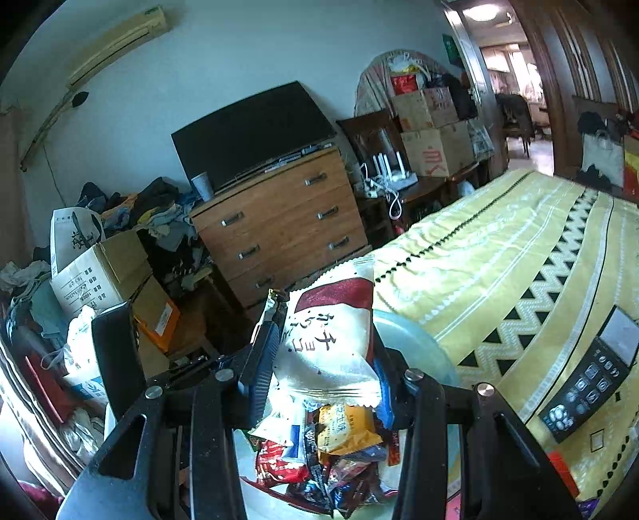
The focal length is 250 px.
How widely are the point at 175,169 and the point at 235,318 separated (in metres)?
0.908

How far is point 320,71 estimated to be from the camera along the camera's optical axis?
123.7 centimetres

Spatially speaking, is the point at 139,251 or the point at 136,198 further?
the point at 136,198

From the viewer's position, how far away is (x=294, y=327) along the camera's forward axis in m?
0.107

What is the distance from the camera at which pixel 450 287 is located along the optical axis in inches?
19.21

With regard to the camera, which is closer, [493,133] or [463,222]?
[463,222]

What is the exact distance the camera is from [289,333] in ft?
0.349

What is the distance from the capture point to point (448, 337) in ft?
1.299

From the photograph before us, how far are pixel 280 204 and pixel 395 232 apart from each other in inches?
30.52

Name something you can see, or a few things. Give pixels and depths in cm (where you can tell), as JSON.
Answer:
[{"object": "puffy white snack bag", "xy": [328, 340], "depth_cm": 9.6}, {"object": "cardboard cartons", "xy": [100, 272]}]

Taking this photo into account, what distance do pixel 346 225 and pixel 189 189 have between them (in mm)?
902

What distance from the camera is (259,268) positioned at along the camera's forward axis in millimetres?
1160

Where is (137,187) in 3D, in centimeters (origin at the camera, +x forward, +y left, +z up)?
(108.3, 105.1, 45.9)

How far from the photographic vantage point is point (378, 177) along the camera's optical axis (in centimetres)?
135.9

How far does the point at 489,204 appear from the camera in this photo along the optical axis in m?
0.689

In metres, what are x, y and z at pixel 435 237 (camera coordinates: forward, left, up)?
(0.652, -0.337, 0.084)

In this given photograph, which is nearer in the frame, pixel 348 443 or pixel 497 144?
pixel 348 443

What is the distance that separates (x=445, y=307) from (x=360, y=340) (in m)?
0.437
